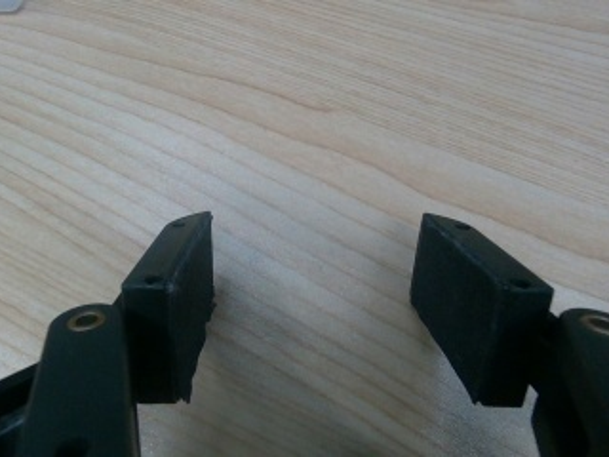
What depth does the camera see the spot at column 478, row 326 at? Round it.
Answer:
Approximately 7 centimetres.
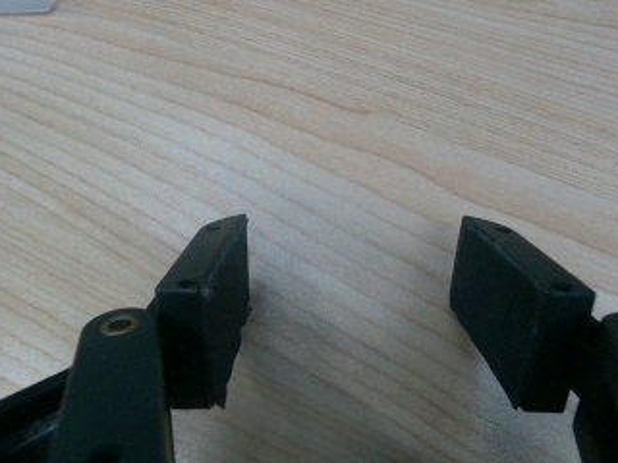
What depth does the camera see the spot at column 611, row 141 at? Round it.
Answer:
Approximately 13 centimetres.
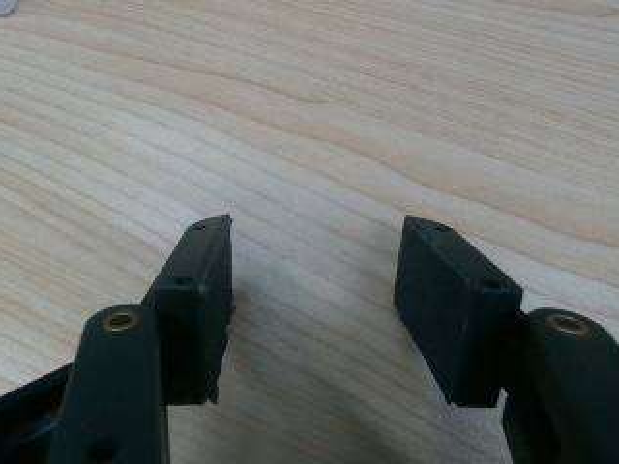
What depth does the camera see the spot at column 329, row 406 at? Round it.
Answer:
Approximately 10 centimetres.
